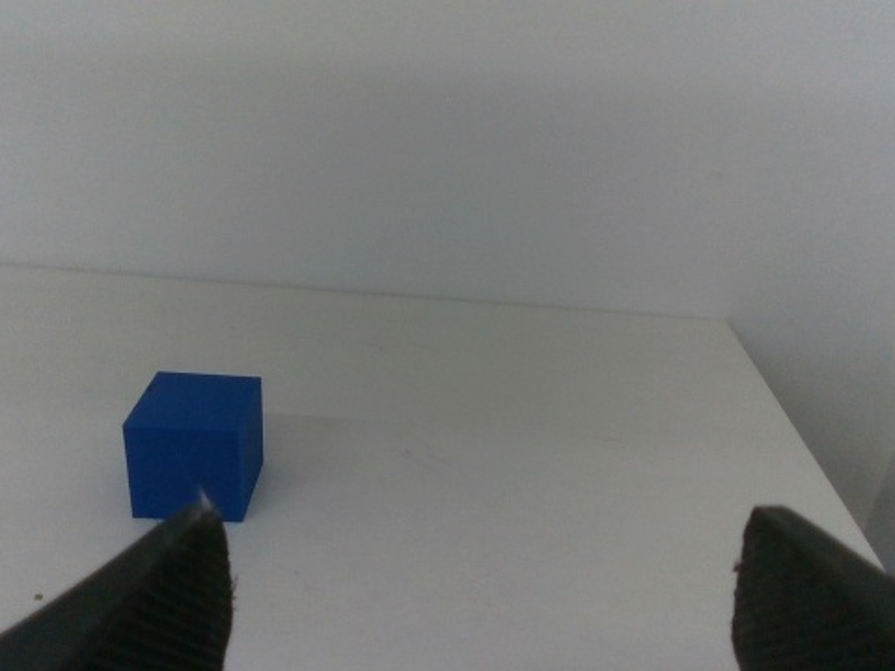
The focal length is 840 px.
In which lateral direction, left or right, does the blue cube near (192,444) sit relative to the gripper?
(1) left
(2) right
1
